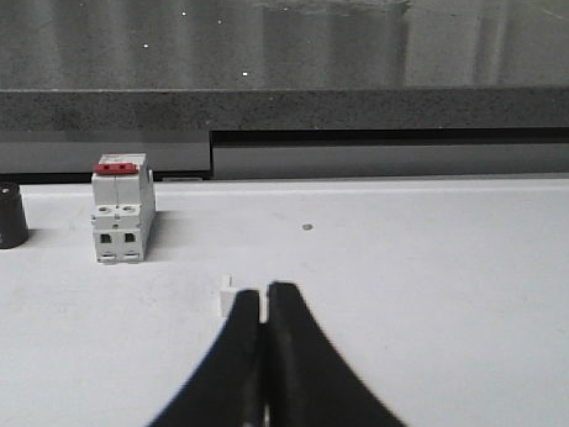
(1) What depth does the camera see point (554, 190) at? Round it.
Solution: Approximately 23 in
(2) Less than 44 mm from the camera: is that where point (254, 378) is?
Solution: No
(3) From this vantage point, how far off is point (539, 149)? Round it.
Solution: Approximately 24 in
